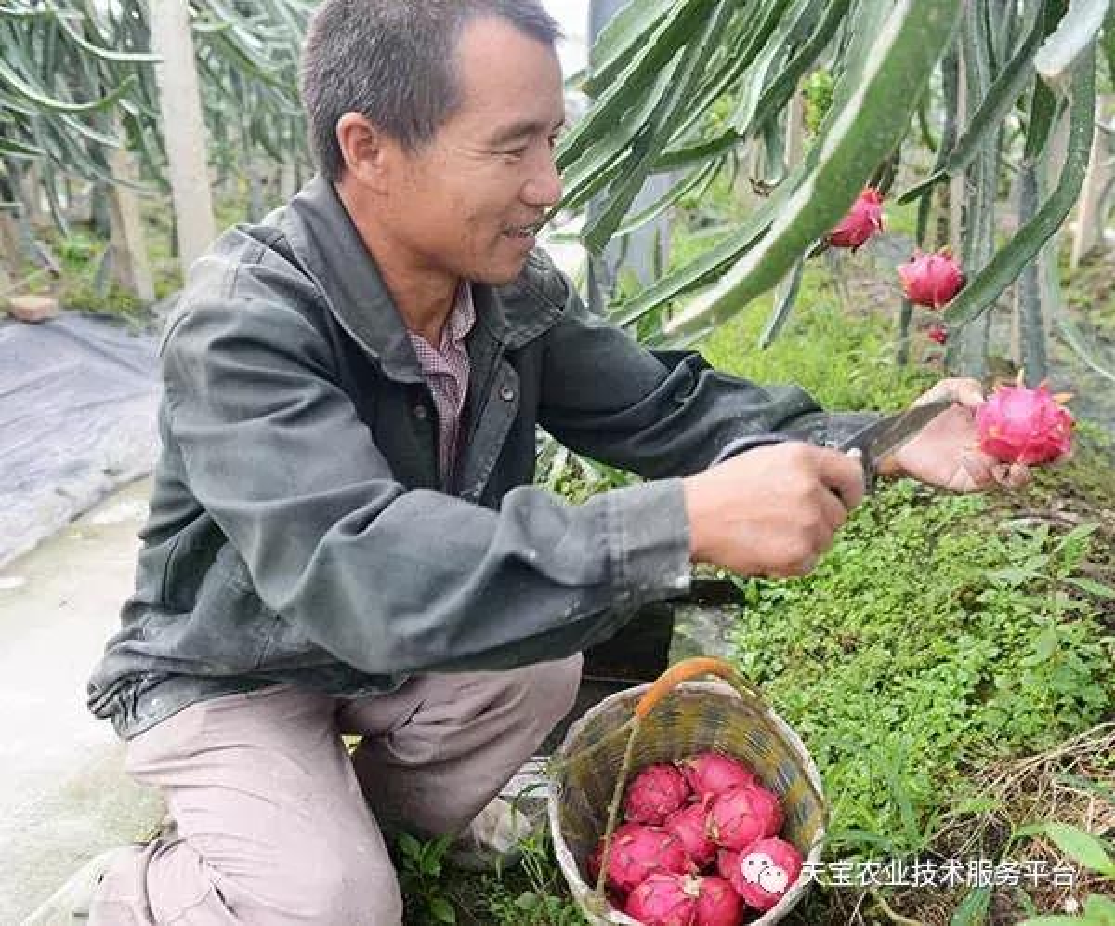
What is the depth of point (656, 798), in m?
1.440
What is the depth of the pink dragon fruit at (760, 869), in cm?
127.1
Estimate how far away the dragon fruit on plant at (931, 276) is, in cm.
153.8
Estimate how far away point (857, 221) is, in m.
1.563
